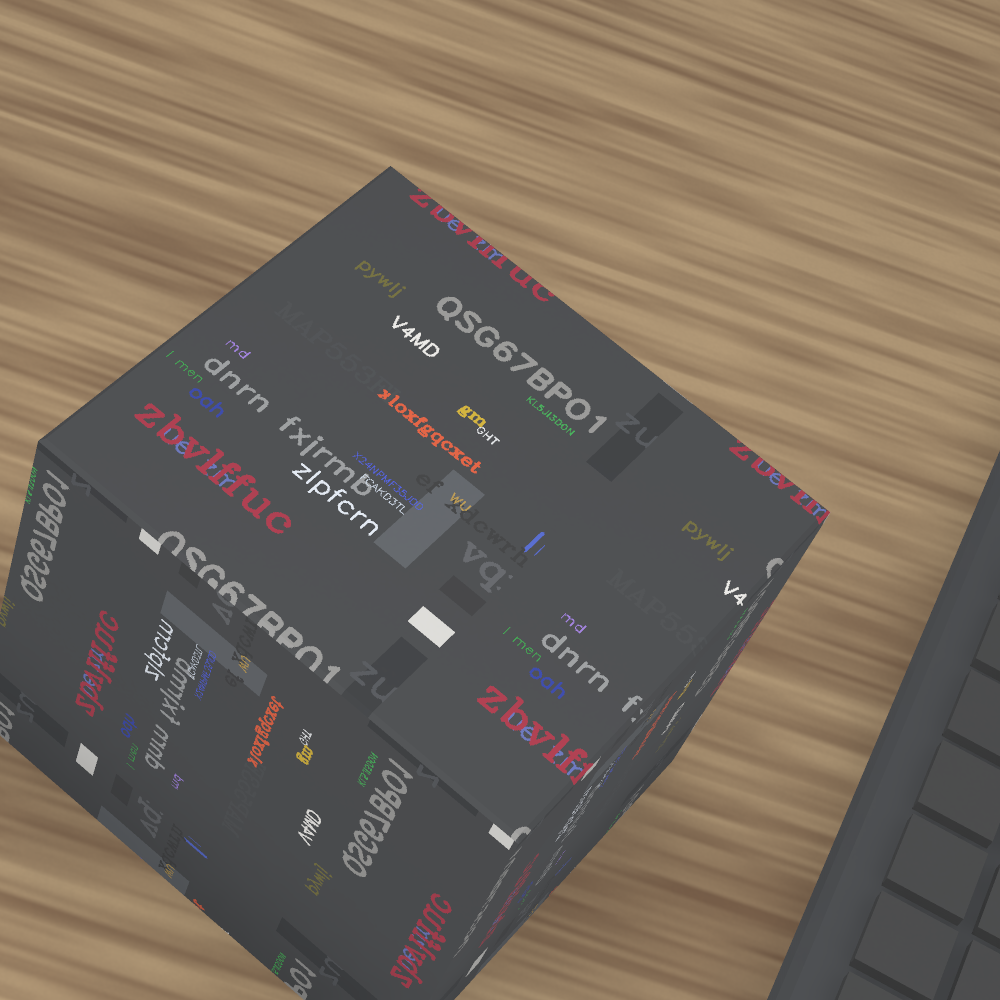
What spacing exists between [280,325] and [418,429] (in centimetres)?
2.9

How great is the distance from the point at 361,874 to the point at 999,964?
0.433 ft

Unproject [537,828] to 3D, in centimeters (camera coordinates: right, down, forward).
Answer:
(0.6, 5.0, 41.9)

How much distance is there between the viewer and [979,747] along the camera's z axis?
1.753ft

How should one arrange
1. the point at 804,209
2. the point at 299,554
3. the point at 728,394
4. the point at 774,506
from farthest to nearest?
the point at 804,209 > the point at 728,394 > the point at 774,506 > the point at 299,554

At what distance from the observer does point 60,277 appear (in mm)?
562

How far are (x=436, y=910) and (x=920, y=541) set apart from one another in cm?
18.4

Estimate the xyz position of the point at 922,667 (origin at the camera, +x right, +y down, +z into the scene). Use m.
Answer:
(0.084, 0.033, 0.546)

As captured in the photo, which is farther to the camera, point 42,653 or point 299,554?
point 42,653

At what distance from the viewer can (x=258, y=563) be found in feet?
1.402

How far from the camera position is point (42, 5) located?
0.603 metres

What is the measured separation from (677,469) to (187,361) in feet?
0.274

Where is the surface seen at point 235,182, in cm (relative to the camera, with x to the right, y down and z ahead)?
(-5.7, -6.8, 58.9)

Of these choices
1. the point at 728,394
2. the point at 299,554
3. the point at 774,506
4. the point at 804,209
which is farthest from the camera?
the point at 804,209

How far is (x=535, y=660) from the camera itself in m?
0.431

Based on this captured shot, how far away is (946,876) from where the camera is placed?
1.688 ft

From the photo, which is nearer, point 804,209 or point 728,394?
point 728,394

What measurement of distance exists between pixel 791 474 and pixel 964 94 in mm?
134

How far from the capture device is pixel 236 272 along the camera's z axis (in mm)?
574

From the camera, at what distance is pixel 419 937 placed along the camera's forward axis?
44.6 centimetres

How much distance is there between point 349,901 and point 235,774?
0.092 feet

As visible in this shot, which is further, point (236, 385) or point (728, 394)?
point (728, 394)

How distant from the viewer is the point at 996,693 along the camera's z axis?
54.2cm
